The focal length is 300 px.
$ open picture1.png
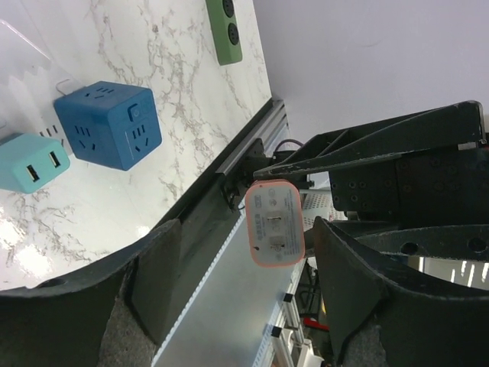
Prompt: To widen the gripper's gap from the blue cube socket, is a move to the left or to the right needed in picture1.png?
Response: right

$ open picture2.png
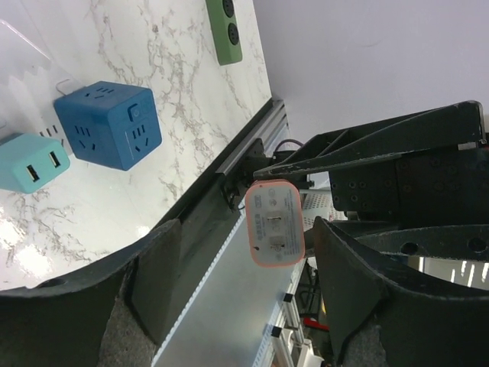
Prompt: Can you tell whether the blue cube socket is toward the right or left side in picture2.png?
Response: left

